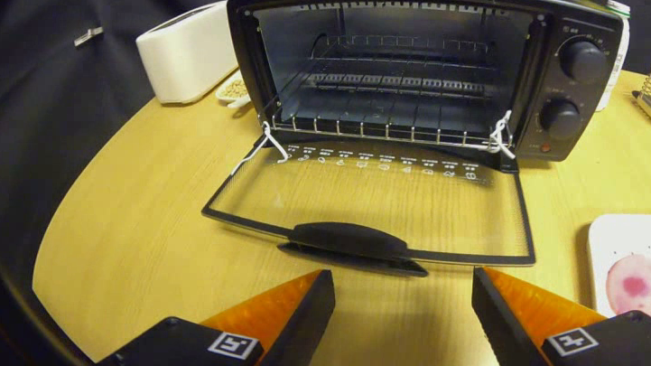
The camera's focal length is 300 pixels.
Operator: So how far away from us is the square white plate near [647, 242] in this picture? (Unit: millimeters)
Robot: 147 mm.
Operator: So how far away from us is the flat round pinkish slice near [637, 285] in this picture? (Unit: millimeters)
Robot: 127 mm.
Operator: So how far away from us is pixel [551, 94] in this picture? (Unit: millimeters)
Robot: 179 mm.
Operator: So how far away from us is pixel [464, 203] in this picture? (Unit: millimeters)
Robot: 248 mm.
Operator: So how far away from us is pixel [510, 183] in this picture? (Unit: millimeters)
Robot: 248 mm.
